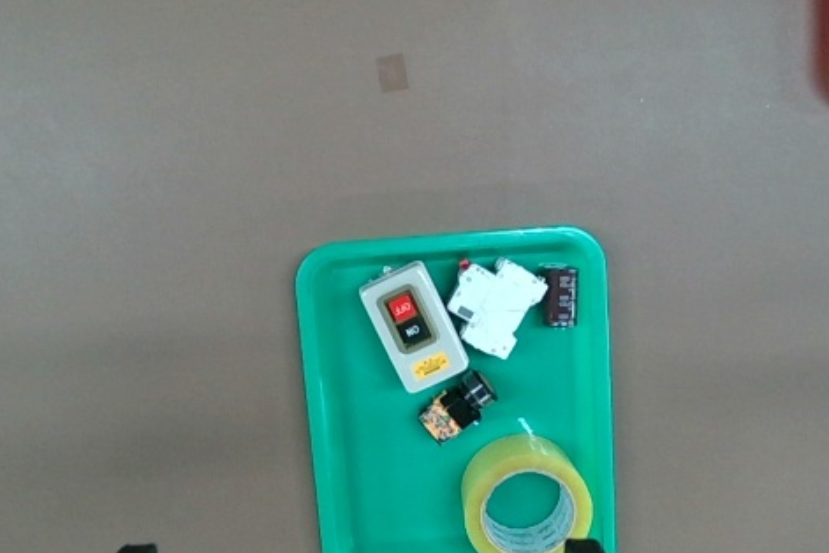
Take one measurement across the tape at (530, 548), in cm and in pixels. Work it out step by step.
True size ≈ 11.0 cm
Edges: (477, 549), (567, 459)
Apparent size = √((567 − 477)² + (549 − 459)²) = 127 px
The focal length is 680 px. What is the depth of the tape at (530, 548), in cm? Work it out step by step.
Distance = focal length × true size / apparent size = 680 × 11.0 / 127 = 58.9 cm
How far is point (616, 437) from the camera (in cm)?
62.9
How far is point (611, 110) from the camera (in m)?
0.585
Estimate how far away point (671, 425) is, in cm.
62.8
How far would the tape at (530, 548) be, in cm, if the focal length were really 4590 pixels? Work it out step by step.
Distance = focal length × true size / apparent size = 4590 × 11.0 / 127 = 397.6 cm
